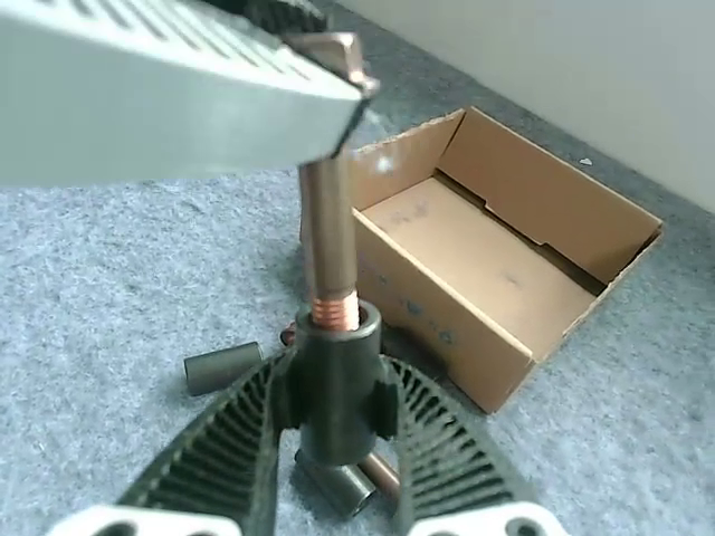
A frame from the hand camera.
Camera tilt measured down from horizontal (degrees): 46°
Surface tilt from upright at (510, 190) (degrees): 23°
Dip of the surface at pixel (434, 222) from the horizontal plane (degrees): 1°
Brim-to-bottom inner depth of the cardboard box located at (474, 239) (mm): 50 millimeters
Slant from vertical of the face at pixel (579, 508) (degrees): 90°
